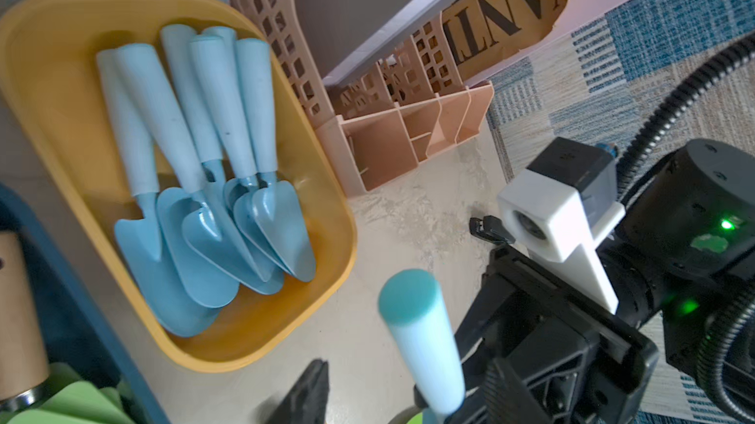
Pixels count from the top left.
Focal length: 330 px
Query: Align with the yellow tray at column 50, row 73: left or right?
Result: left
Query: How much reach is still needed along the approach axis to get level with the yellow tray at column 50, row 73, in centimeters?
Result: 15.6
